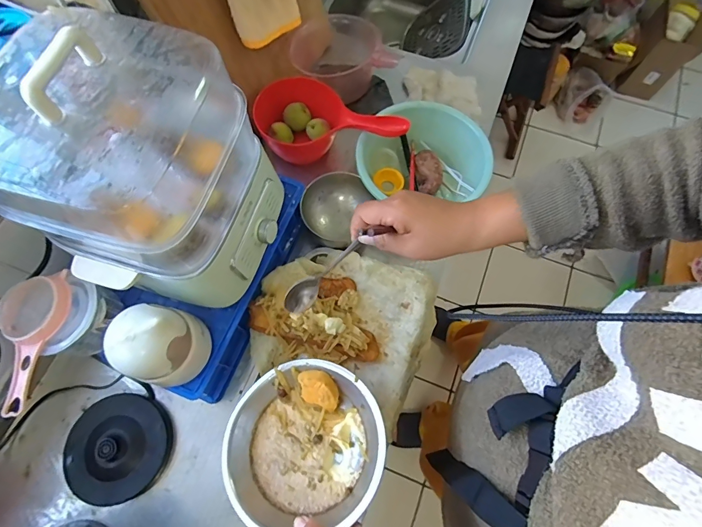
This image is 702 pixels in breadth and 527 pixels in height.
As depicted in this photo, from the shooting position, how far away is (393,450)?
1.313 metres

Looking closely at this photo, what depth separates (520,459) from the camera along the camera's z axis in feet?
1.185

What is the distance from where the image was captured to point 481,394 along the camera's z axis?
0.451 metres

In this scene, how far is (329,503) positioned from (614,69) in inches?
84.03

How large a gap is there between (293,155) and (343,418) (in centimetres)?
46.2

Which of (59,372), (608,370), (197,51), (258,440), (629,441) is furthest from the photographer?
(59,372)

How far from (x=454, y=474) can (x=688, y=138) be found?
1.309ft

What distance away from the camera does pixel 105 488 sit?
528 millimetres

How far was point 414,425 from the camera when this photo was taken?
4.147ft

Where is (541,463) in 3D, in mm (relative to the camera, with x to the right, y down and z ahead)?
(167, 176, 332)

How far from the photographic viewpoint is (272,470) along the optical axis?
45.2cm

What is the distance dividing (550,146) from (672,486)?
6.013 feet

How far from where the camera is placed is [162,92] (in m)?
0.340

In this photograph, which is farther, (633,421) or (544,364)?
(544,364)

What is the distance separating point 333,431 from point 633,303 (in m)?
0.346

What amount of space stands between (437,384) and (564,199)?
3.720 ft

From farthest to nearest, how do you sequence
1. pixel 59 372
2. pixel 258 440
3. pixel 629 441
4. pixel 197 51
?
pixel 59 372 → pixel 258 440 → pixel 197 51 → pixel 629 441

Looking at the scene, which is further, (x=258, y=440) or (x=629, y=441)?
(x=258, y=440)

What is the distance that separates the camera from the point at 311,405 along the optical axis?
0.485 m

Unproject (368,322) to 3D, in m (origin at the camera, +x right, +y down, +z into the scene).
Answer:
(0.027, 0.093, 0.593)

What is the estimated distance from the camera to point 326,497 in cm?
43.0

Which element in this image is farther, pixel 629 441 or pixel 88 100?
pixel 88 100

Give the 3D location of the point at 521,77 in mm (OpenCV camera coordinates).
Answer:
(718, -784, 1594)
